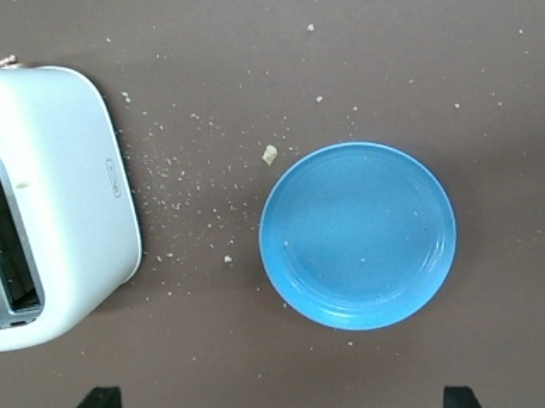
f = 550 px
Prompt: Across the image, toward the toaster, which way does the blue plate seen at <357, 234> need to go? Left or right? Return JSON.
Response: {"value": "left"}

Prompt: Quick check: is the blue plate seen at <357, 234> less than 10 cm wide? Return JSON.
Response: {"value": false}

Prompt: When the blue plate seen at <357, 234> is moved to the toaster, is the motion up or down in the image? Return JSON.
Response: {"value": "up"}

